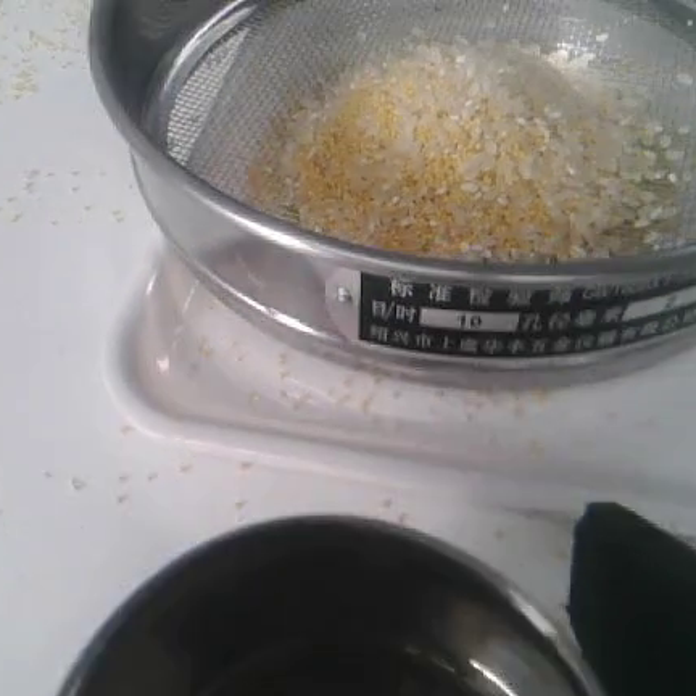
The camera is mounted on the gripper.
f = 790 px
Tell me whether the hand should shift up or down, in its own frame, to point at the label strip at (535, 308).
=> Up.
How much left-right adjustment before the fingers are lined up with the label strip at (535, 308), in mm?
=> Right by 56 mm.
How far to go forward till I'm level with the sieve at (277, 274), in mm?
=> About 72 mm.
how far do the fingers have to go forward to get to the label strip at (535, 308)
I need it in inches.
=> About 2.2 in.
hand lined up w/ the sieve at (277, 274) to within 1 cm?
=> No.
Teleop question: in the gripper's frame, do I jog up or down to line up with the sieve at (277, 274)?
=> Up.
